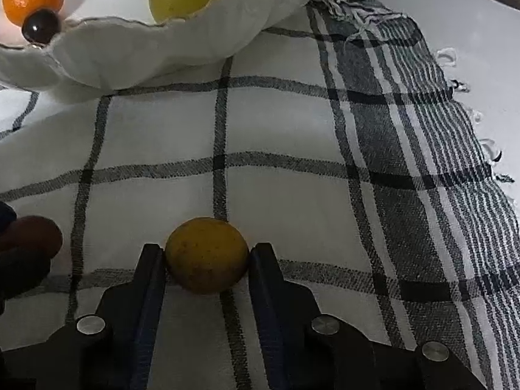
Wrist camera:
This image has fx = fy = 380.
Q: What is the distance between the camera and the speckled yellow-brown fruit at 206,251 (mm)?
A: 113 mm
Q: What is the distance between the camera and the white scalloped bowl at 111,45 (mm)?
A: 135 mm
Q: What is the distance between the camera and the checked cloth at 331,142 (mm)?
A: 168 mm
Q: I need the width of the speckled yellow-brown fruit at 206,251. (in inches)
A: 1.0 in
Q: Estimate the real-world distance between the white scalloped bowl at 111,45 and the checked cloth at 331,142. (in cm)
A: 10.5 cm
